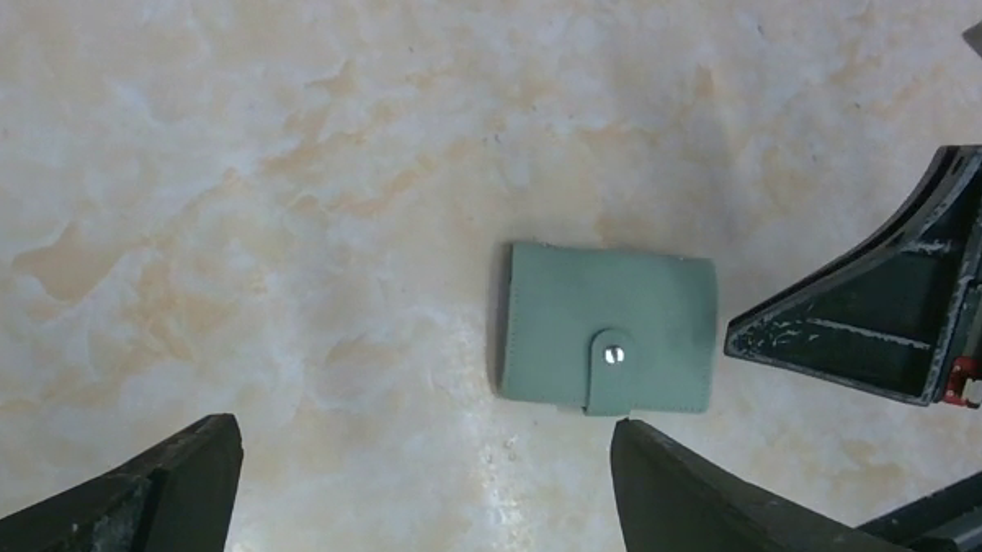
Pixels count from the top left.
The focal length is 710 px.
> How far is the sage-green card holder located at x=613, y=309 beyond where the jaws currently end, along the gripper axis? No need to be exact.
Still 0.16 m.
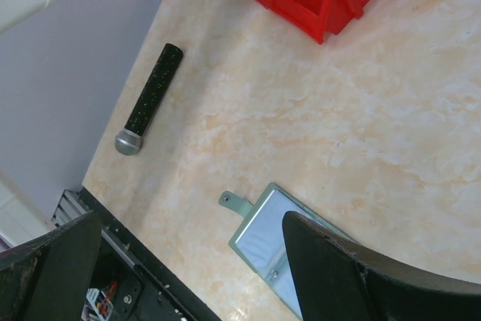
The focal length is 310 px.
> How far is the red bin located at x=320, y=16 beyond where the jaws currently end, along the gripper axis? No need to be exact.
Still 0.30 m.
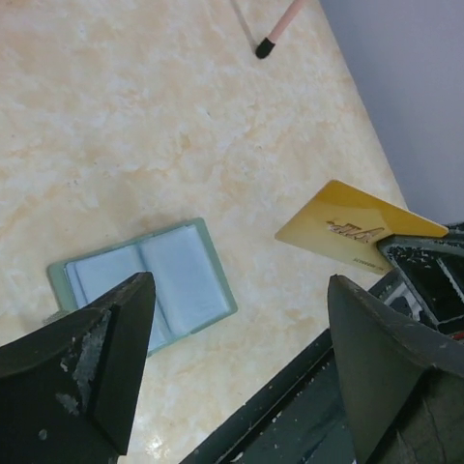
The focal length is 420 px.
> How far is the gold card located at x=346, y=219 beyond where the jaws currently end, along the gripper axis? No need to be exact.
Still 0.07 m.
